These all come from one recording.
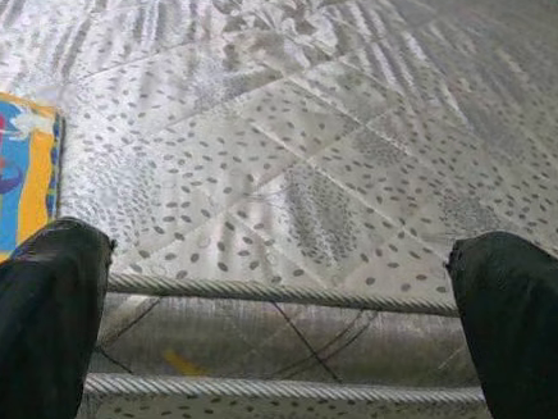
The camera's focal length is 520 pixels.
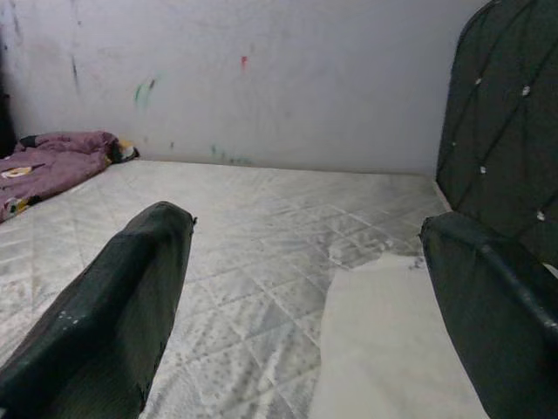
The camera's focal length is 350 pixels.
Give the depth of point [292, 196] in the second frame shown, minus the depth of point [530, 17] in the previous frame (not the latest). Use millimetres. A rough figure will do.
186 mm
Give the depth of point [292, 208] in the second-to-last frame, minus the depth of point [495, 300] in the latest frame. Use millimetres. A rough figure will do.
324 mm
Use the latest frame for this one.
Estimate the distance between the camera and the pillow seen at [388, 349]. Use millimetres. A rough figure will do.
364 mm
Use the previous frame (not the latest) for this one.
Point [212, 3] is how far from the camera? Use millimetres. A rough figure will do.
616 mm
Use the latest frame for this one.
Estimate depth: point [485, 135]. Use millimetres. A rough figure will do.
784 mm
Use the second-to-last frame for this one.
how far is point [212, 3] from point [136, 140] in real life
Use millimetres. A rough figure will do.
287 mm
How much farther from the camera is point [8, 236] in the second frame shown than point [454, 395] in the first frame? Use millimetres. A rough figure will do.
508 mm
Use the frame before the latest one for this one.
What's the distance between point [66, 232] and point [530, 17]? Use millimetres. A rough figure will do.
988 mm
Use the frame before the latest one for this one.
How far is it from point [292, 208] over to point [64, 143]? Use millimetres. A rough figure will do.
178 mm
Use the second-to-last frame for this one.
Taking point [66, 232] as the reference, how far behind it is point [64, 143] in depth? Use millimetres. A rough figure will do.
293 mm
